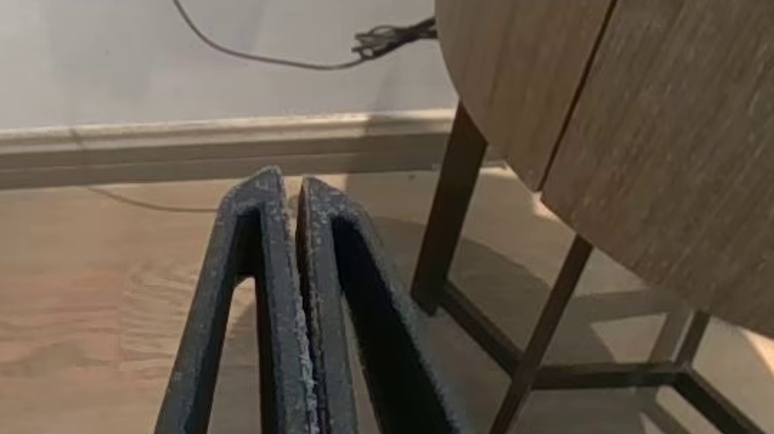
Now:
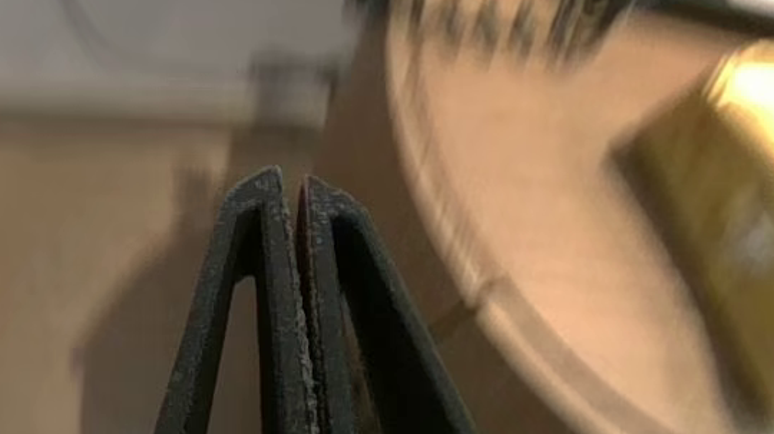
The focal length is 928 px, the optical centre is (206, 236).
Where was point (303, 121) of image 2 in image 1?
[423, 141]
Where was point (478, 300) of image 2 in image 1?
out of view
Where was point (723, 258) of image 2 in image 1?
out of view
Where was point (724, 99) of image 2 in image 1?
out of view
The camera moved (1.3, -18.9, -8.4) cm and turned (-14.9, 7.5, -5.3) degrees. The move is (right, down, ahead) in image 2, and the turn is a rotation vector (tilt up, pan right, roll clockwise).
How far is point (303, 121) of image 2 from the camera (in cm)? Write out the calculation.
Same point in image 1: (423, 141)
Lens distortion: small
Corrected for the turn = (423, 141) rotated by (14.9, -7.5, 5.3) degrees = (326, -94)
Parallax in y = -94 - 121 = -215 px
Pixels from centre = -94 - 236 = -330 px
Depth = (focal length * move down - pixels from centre * move ahead) / parallax = (928 * (-18.9) - (-330) * (-8.4)) / (-215) = (-17539.2 - 2772) / (-215) = -20311.2 / (-215) = 94.5 cm
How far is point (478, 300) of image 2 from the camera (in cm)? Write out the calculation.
Same point in image 1: out of view, so can't triangulate
Depth by eye ≈ 35.9 cm
